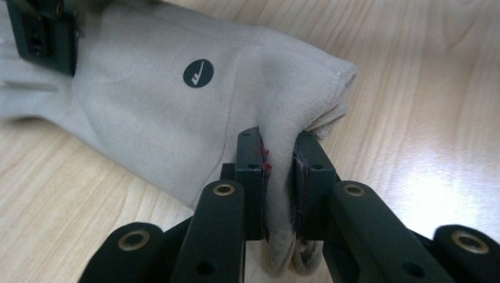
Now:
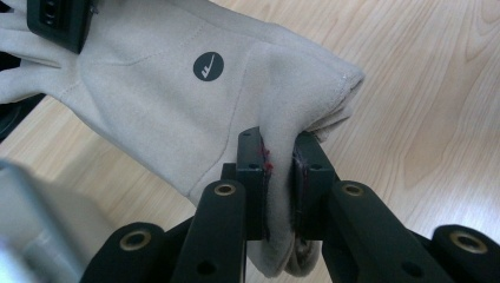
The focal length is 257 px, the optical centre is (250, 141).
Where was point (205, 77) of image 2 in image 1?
moved
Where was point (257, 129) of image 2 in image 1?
moved
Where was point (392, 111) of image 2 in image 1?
[344, 140]
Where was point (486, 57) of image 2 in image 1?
[478, 36]
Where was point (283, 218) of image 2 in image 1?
moved
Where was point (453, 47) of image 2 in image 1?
[425, 24]
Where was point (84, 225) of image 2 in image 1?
out of view
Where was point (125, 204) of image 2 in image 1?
out of view
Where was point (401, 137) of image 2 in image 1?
hidden
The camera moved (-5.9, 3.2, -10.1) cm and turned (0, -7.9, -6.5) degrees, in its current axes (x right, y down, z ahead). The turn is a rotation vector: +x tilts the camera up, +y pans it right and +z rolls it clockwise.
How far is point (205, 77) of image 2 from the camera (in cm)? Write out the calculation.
Same point in image 1: it moved, so can't triangulate
Depth ≈ 13.6 cm
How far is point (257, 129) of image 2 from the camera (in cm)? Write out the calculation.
Same point in image 1: it moved, so can't triangulate
Depth ≈ 10.8 cm
